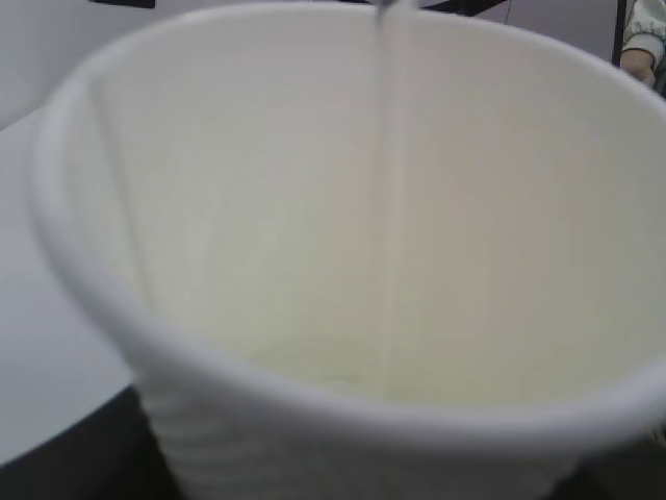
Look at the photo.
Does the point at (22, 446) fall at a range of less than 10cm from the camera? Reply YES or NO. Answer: NO
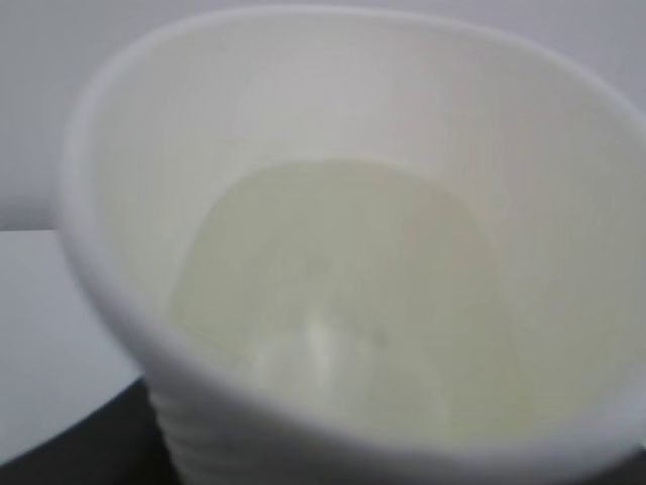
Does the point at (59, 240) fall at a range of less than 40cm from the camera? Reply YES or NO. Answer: YES
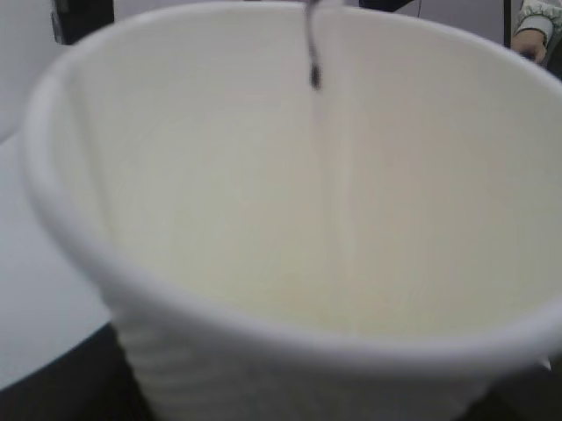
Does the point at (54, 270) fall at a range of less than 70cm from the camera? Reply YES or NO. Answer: YES
